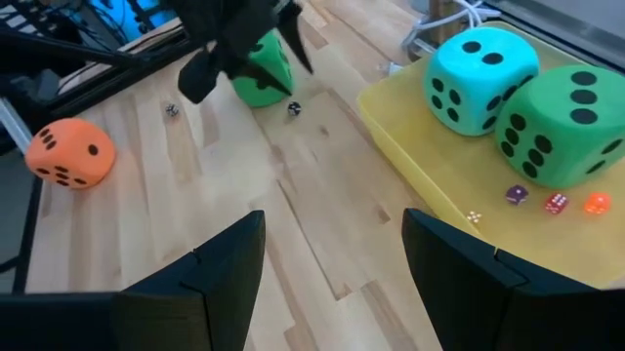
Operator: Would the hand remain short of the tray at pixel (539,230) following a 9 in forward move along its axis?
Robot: no
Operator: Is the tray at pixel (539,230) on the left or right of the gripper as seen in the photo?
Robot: right
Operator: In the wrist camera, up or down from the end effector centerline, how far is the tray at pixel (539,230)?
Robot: 3.6 in down
